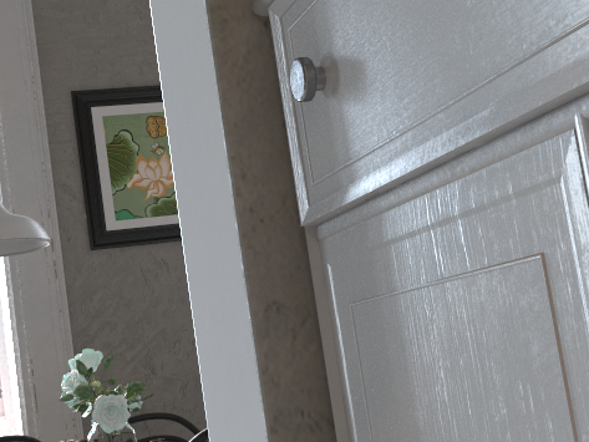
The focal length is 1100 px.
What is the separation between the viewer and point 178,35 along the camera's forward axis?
87 centimetres

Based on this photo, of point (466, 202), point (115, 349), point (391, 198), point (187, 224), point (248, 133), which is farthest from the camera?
point (115, 349)

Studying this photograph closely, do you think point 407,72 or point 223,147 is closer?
point 407,72

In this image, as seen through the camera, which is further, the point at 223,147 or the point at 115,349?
the point at 115,349

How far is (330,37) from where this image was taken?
0.68 m

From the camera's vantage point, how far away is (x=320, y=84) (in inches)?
27.1

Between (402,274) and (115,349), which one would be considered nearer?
(402,274)

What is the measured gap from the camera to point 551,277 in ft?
1.58

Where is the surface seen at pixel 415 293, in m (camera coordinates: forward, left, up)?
(0.61, -0.07, -0.04)

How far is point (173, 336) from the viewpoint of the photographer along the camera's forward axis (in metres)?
4.16

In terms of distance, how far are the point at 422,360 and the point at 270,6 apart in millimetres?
283

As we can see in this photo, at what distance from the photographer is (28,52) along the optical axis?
13.6 ft

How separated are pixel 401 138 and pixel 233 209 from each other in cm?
21

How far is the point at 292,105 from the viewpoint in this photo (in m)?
0.75

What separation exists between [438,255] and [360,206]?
100mm

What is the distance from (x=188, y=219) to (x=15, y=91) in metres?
3.37

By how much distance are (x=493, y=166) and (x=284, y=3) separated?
271 mm

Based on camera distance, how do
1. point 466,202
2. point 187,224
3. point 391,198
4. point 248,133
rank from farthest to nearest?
point 187,224 → point 248,133 → point 391,198 → point 466,202

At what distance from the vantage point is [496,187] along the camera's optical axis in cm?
52

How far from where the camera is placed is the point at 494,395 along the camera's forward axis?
540 millimetres

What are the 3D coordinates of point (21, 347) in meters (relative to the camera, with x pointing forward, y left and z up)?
(3.96, 0.99, -0.46)

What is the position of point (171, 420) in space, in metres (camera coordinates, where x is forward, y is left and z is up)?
(3.95, 0.44, -0.71)

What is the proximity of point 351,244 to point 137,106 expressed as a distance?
12.0 feet
